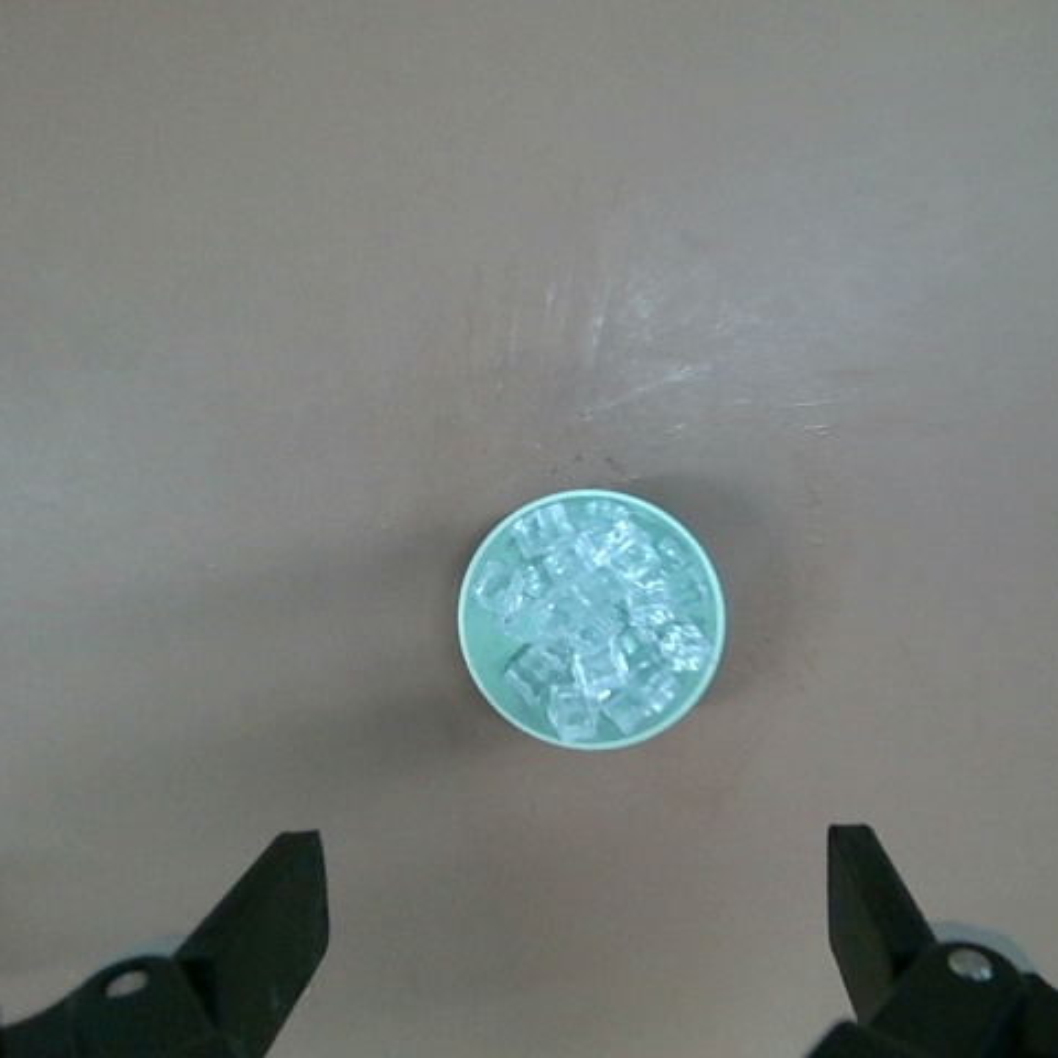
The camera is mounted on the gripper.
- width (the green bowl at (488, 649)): 13.4 cm
